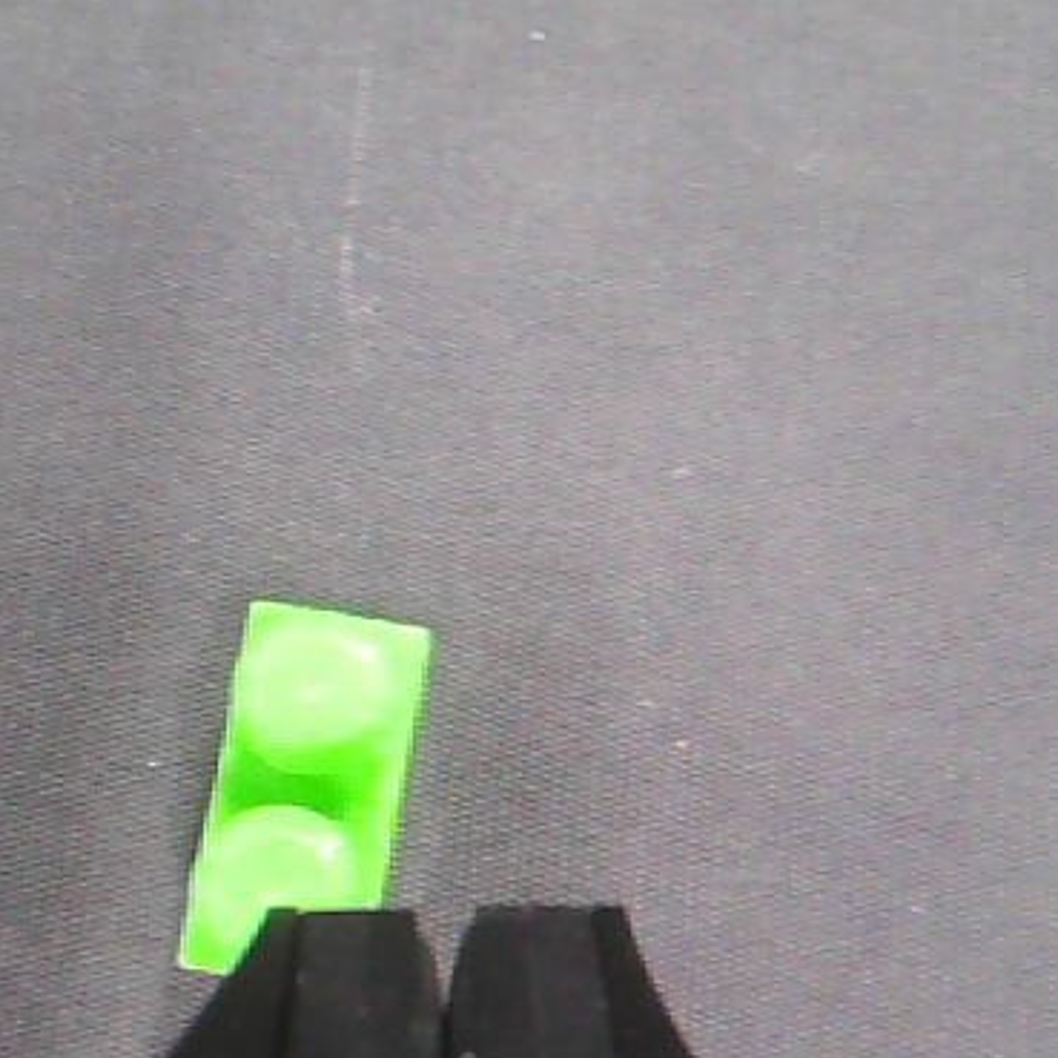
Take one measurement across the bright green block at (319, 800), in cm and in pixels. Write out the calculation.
Actual size ~ 3.1 cm
Endpoints: (217, 779), (397, 816)
Size in pixels = sqrt((397 - 217)**2 + (816 - 779)**2) = 184 px
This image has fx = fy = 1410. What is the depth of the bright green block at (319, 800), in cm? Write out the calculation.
Depth = focal length * actual size / size in pixels = 1410 * 3.1 / 184 = 23.8 cm
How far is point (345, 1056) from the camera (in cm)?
9.0
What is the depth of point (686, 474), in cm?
28.1
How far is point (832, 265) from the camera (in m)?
0.28
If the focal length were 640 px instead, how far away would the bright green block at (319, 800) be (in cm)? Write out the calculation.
Depth = focal length * actual size / size in pixels = 640 * 3.1 / 184 = 10.8 cm
